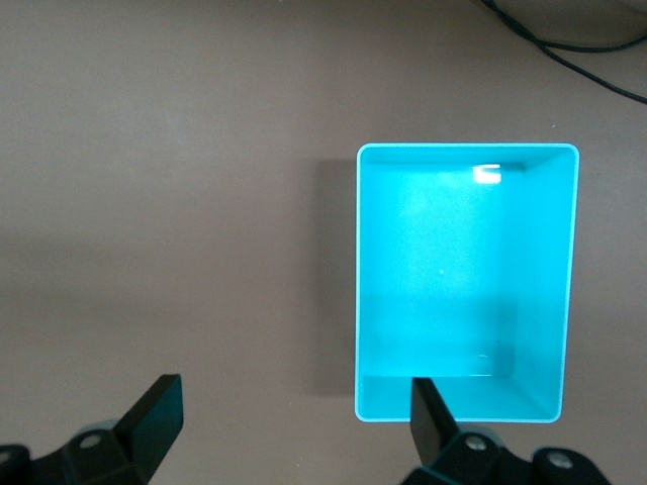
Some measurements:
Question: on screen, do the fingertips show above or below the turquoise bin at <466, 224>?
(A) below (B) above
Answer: A

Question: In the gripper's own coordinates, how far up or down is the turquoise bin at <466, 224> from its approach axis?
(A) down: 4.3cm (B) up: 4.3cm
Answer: B

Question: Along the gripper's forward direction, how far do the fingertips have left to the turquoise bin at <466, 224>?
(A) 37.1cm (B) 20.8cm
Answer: A

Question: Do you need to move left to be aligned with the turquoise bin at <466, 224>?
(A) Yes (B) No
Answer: B

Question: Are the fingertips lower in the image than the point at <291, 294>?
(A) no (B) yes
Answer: B

